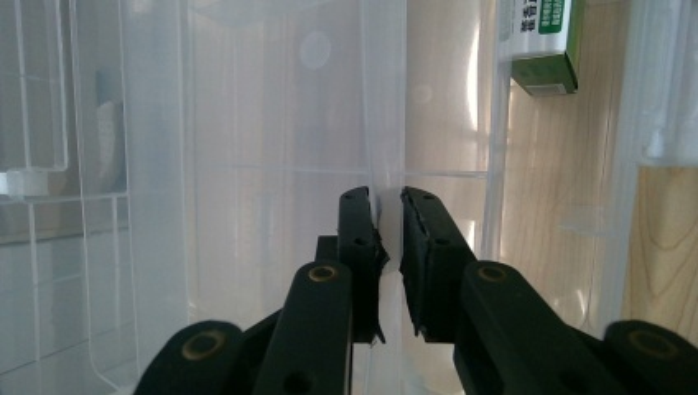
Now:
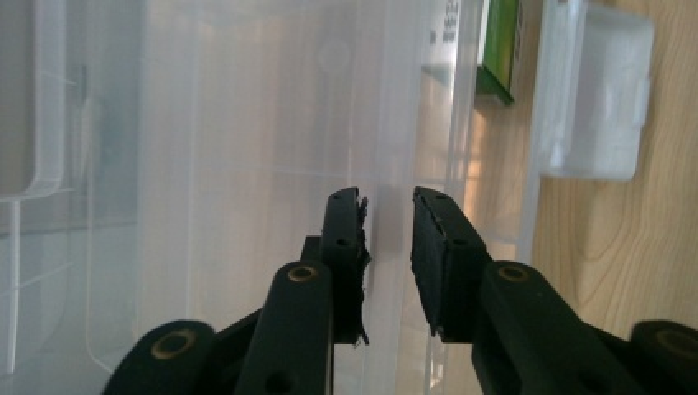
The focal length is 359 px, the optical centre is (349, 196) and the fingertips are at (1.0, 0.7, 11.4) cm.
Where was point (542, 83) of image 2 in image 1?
[641, 68]
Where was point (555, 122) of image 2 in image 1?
[655, 110]
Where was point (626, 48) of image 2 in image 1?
out of view
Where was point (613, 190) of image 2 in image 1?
[689, 177]
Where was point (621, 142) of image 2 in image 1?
out of view
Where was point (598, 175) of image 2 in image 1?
[684, 162]
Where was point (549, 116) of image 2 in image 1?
[648, 103]
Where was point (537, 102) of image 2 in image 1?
[629, 89]
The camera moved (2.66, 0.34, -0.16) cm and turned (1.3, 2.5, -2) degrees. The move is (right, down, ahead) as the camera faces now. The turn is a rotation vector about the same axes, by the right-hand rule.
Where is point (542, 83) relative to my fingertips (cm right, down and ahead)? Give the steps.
In image 1: (641, 68)
Lens distortion: small
Without the rotation = (641, 68) rotated by (-1.3, -2.5, 2) degrees = (618, 91)
Shift in x = 618 − 542 = 76 px
Pixels from centre = 618 − 349 = 269 px
Depth = (focal length × move right − pixels from centre × move ahead) ÷ shift = (359 × 2.66 − 269 × (-0.16)) ÷ 76 = (954.94 − (-43.04)) ÷ 76 = 997.98 ÷ 76 = 13.1 cm
Right of the camera = (x − centre x) × depth ÷ focal length = (542 − 349) × 13.1 ÷ 359 = 7.0 cm
Down from the camera = (y − centre y) × depth ÷ focal length = (83 − 196) × 13.1 ÷ 359 = -4.1 cm
Offset = (right, down, depth) − fingertips = (7.0, -4.1, 13.1) − (1.0, 0.7, 11.4) = (6.0, -4.8, 1.7) cm
Is that point where the fingertips would close? no
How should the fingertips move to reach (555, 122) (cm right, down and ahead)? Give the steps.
In image 1: (655, 110)
Lens distortion: small
Without the rotation = (655, 110) rotated by (-1.3, -2.5, 2) degrees = (630, 131)
Shift in x = 630 − 555 = 75 px
Pixels from centre = 630 − 349 = 281 px
Depth = (focal length × move right − pixels from centre × move ahead) ÷ shift = (359 × 2.66 − 281 × (-0.16)) ÷ 75 = (954.94 − (-44.96)) ÷ 75 = 999.9 ÷ 75 = 13.3 cm
Right of the camera = (x − centre x) × depth ÷ focal length = (555 − 349) × 13.3 ÷ 359 = 7.6 cm
Down from the camera = (y − centre y) × depth ÷ focal length = (122 − 196) × 13.3 ÷ 359 = -2.7 cm
Offset = (right, down, depth) − fingertips = (7.6, -2.7, 13.3) − (1.0, 0.7, 11.4) = (6.6, -3.4, 1.9) cm
Is that point where the fingertips would close? no
